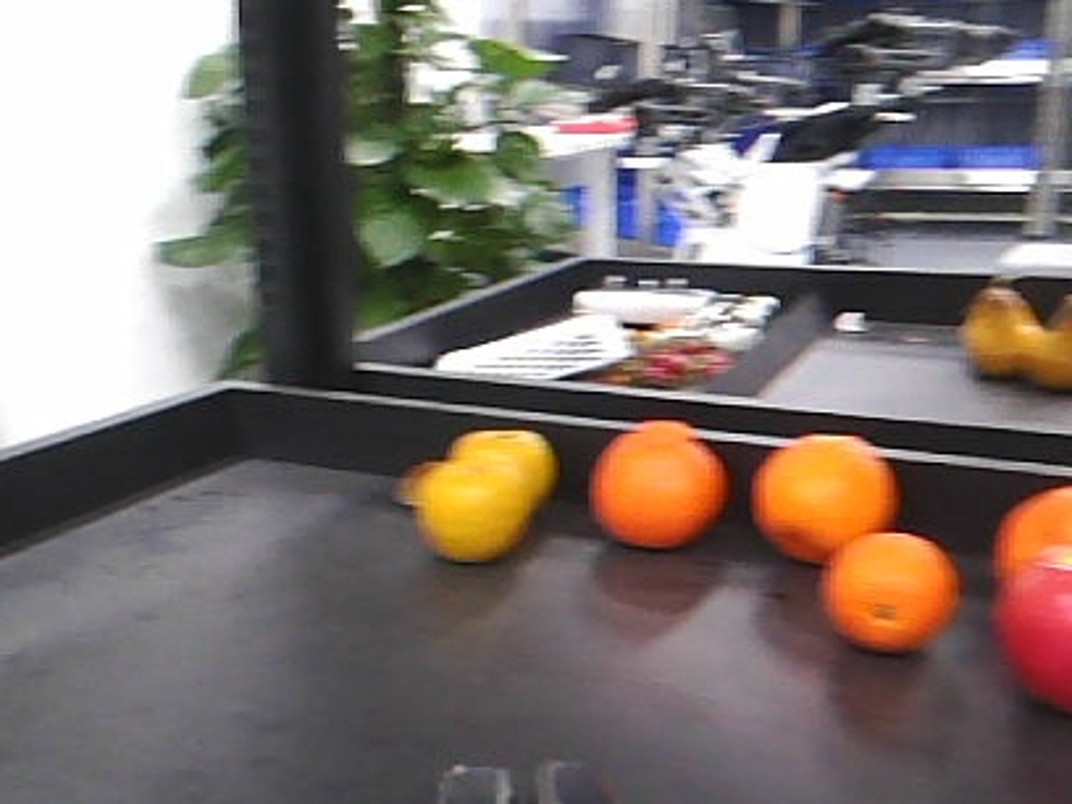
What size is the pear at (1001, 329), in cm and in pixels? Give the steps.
Real size ≈ 9.4 cm
Edge pixels: (980, 372), (1019, 295)
Size in the image = √((1019 - 980)² + (372 - 295)²) = 86 px
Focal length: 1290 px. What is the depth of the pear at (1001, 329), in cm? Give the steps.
Distance from the camera = focal length × real size / size in the image = 1290 × 9.4 / 86 = 141.0 cm
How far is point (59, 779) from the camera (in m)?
0.69
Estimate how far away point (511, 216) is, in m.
2.73
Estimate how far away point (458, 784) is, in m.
0.11
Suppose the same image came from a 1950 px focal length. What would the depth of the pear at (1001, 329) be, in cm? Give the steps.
Distance from the camera = focal length × real size / size in the image = 1950 × 9.4 / 86 = 213.1 cm
